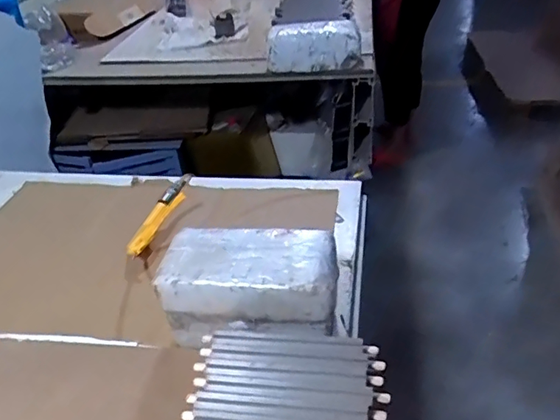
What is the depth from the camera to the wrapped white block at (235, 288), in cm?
61.2
